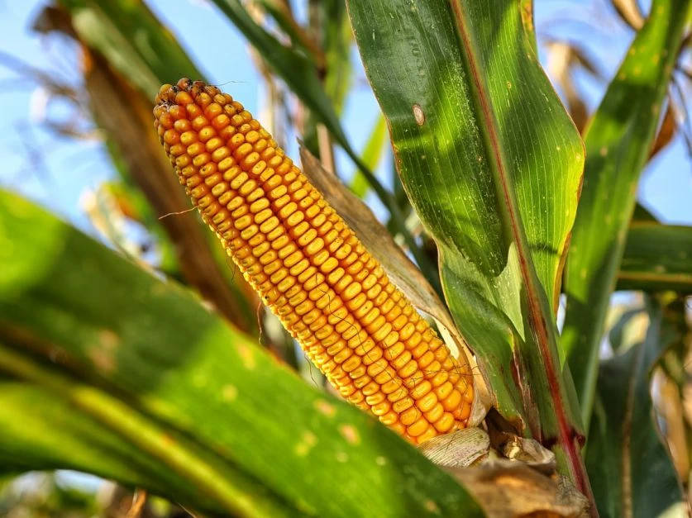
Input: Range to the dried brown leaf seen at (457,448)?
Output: 14.7 in
